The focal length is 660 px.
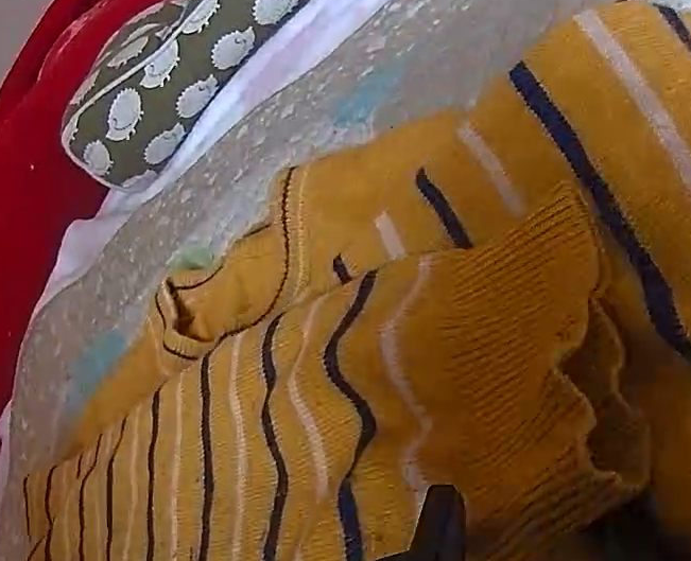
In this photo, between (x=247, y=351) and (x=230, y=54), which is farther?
(x=230, y=54)

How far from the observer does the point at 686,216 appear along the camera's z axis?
11.1 centimetres

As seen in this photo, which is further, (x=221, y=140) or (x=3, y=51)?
(x=3, y=51)

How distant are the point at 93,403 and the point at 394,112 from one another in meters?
0.252

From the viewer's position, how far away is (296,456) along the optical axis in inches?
7.01

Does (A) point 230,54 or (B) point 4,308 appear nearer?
(A) point 230,54

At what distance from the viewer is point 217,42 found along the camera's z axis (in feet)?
1.603

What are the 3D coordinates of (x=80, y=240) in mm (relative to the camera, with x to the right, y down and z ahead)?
(-266, -42, 608)

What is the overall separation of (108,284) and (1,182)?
32.5 cm

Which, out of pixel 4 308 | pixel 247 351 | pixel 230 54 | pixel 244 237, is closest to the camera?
pixel 247 351

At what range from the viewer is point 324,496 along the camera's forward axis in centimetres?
16.2

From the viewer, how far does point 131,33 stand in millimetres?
565

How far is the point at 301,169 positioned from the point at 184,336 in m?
0.112

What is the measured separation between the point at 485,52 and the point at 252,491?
17.5cm

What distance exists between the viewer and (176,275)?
1.166ft

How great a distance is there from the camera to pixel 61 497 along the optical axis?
33.2cm

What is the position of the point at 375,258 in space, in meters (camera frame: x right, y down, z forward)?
(0.009, -0.007, 0.193)

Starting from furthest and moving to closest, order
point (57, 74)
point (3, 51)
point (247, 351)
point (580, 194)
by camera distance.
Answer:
1. point (3, 51)
2. point (57, 74)
3. point (247, 351)
4. point (580, 194)

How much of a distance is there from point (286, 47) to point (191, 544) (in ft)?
1.205

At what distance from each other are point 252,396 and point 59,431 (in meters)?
0.327

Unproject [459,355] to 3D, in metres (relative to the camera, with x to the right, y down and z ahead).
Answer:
(0.025, 0.017, 0.141)

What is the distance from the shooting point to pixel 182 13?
546 millimetres

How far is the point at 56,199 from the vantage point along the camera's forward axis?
0.699 m
